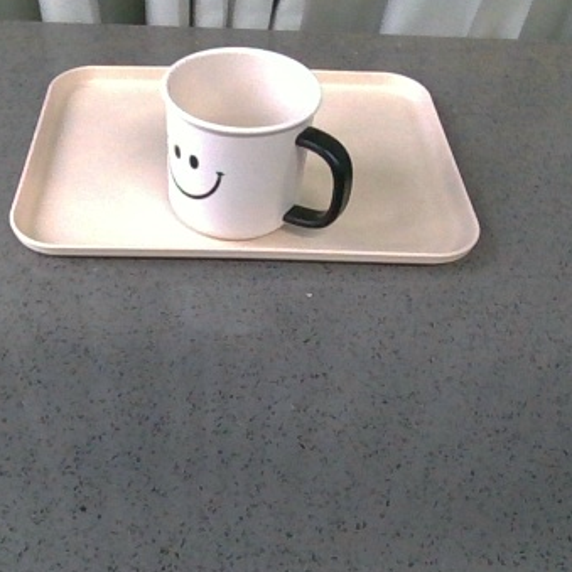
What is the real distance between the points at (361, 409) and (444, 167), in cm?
22.8
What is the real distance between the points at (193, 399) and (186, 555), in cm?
8.8
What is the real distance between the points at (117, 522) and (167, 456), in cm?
4.2
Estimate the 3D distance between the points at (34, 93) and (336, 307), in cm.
32.8
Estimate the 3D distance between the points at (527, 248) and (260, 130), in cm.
20.4
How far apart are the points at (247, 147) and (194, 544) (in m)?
0.222
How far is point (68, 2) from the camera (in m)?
0.625
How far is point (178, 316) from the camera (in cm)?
40.2
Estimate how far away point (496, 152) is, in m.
0.513
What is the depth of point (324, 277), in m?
0.424
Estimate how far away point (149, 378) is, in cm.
36.9
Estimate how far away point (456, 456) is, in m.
0.345
